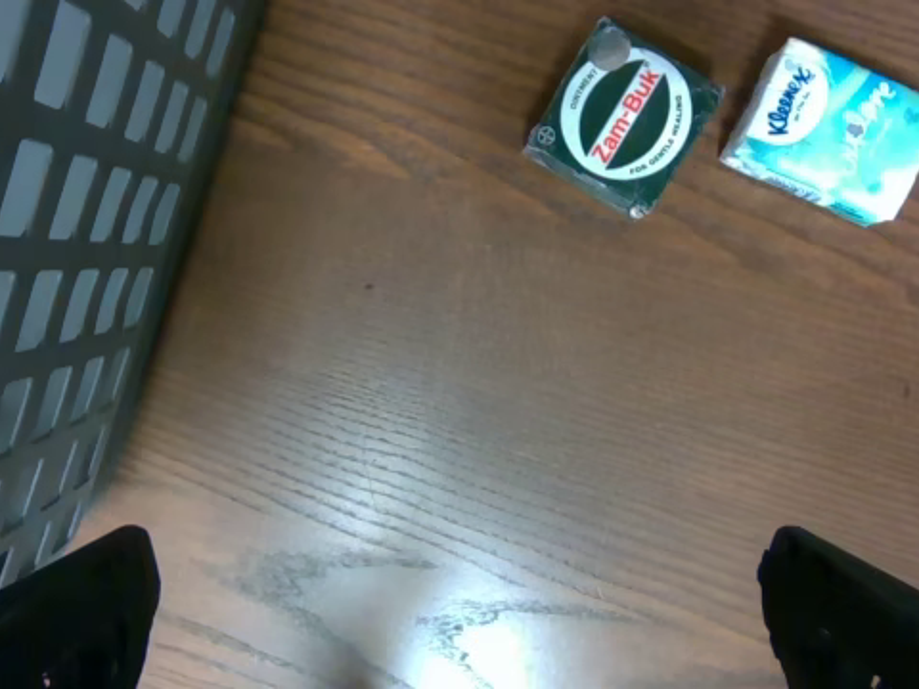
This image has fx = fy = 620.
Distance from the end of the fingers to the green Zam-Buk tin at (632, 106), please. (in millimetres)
roughly 229 millimetres
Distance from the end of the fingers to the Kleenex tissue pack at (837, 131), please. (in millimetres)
roughly 260 millimetres
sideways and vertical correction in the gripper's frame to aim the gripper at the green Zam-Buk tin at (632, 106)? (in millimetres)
right by 77 millimetres, then up by 48 millimetres
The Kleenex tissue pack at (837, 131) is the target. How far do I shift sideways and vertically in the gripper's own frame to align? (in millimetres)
right by 161 millimetres, then up by 40 millimetres
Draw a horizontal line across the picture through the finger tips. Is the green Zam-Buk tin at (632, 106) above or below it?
above
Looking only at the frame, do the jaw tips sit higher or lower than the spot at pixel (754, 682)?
higher
